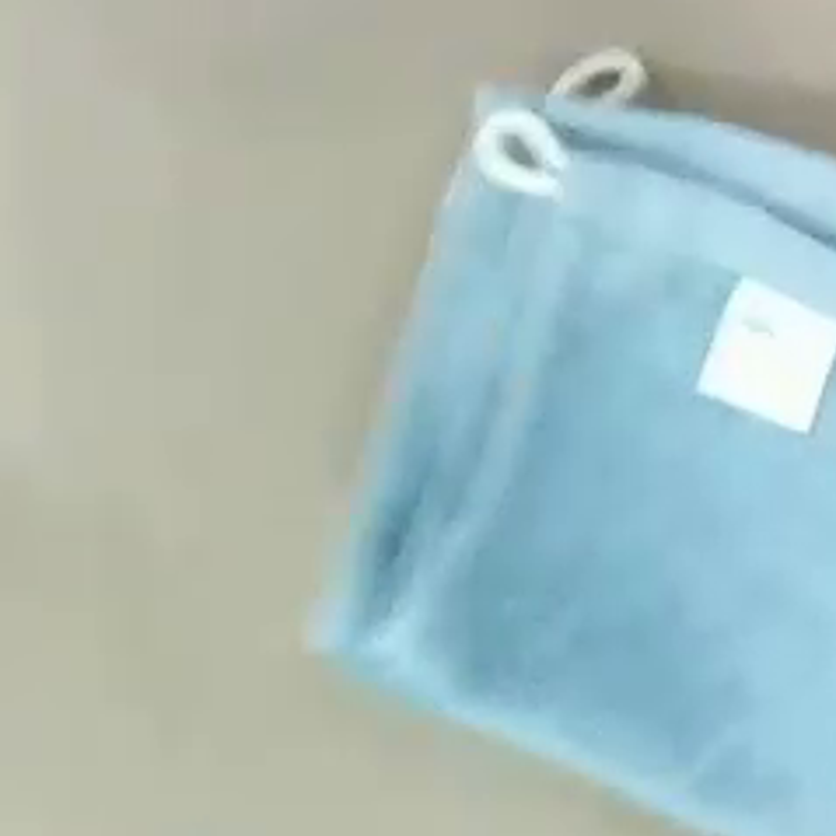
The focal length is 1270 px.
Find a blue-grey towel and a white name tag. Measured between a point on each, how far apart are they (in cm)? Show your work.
Blue-grey towel: at (722, 610), depth ~ 35.4 cm
White name tag: at (767, 365), depth ~ 33.4 cm
Offset in the image plane ~ 6.7 cm
Depth offset = 35.4 - 33.4 = 2.0 cm
Straight-line distance = sqrt(offset in the image plane**2 + depth offset**2) = sqrt(6.7**2 + 2.0**2) = 7.0 cm
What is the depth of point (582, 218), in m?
0.350
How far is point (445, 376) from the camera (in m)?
0.363
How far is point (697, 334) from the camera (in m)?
0.340
